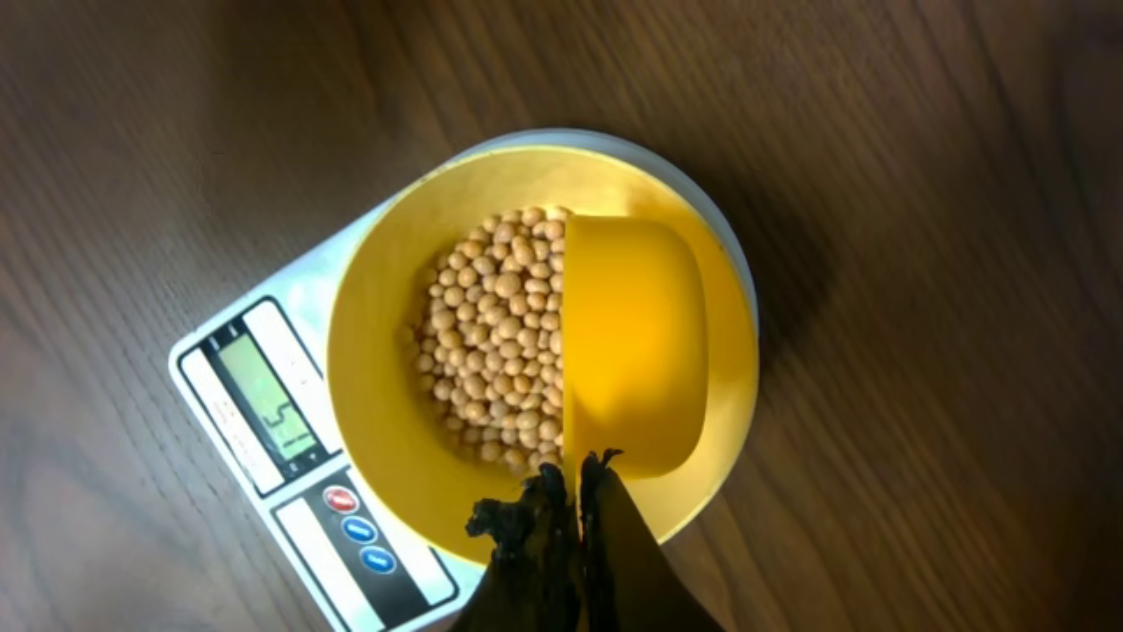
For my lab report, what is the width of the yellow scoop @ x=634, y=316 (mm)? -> Approximately 29 mm.
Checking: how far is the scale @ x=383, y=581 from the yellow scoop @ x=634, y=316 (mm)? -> Approximately 182 mm.
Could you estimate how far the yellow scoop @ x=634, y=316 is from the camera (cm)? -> Approximately 11.1 cm.
